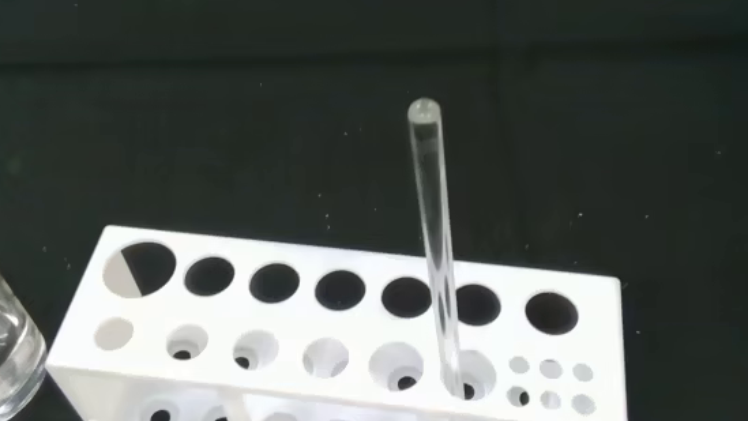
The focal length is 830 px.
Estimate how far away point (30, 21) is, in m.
0.600
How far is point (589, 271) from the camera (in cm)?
45.7
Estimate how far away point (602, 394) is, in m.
0.317
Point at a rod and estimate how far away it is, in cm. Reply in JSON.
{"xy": [436, 254], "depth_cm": 23.9}
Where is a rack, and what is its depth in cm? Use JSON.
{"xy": [342, 364], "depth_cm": 34.1}
